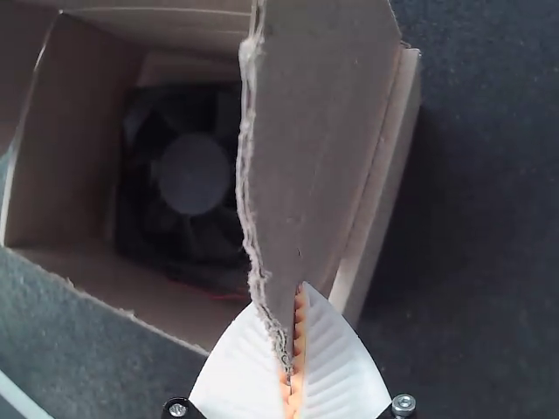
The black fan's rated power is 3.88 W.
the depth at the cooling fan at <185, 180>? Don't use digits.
twenty-five centimetres
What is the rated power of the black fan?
The black fan is rated at 3.88 W.
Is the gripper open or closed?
Closed on a cardboard flap
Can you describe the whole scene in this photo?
An open cardboard box sits on a dark, speckled surface with a black fan inside it. In the foreground, two white, ribbed gripper fingers with orange inner edges pinch a torn-edged flap of the box.
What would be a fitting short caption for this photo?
Gripper pinching a cardboard box flap
